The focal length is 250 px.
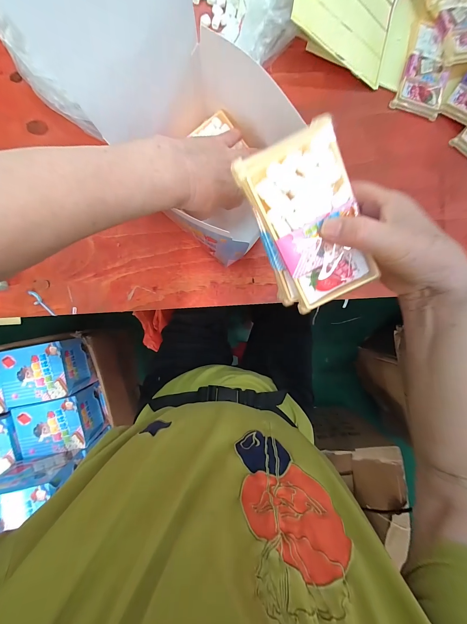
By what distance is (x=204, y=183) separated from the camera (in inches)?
9.55

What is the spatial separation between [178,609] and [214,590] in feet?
0.071

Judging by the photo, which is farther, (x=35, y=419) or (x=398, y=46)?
(x=35, y=419)

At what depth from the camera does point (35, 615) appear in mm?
122

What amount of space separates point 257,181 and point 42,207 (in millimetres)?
149

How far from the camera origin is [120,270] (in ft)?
1.284

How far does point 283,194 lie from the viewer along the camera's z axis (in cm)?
20.2

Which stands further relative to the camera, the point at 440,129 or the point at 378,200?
the point at 440,129

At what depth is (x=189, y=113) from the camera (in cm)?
32.9

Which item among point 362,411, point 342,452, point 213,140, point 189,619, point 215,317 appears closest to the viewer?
point 189,619

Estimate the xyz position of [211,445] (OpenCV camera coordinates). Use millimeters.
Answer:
(-24, 142, 268)

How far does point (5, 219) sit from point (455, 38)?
637mm

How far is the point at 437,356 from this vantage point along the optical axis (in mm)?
232

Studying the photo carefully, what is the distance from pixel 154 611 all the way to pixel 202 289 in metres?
0.331

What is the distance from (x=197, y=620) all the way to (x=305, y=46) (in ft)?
2.138

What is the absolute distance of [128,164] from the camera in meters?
0.195

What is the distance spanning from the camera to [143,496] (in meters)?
0.192

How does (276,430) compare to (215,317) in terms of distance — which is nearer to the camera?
(276,430)

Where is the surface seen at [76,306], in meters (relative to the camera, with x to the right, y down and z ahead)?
(-0.244, -0.009, 0.392)

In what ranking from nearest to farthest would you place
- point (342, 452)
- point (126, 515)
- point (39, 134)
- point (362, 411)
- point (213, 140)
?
point (126, 515), point (213, 140), point (39, 134), point (342, 452), point (362, 411)

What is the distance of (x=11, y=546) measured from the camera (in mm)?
142

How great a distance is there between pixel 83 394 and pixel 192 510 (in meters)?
0.641

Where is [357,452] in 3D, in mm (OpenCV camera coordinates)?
(374, 420, 753)
